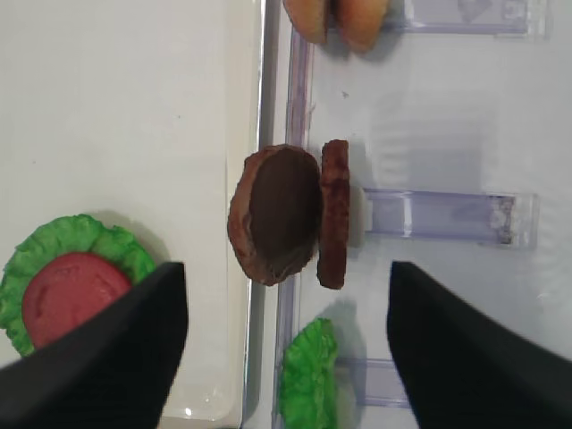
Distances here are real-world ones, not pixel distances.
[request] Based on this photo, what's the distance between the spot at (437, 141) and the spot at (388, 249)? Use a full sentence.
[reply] The real-world distance between the spot at (437, 141) and the spot at (388, 249) is approximately 86 millimeters.
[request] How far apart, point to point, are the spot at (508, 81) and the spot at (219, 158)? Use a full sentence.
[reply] The spot at (508, 81) and the spot at (219, 158) sit about 213 millimeters from each other.
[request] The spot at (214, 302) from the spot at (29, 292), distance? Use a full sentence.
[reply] A string stretched from the spot at (214, 302) to the spot at (29, 292) would measure 127 millimeters.
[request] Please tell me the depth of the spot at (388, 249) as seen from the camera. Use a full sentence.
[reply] The z-distance from the camera to the spot at (388, 249) is 322 millimeters.
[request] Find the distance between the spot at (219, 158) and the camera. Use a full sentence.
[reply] The camera's distance to the spot at (219, 158) comes out to 324 millimeters.
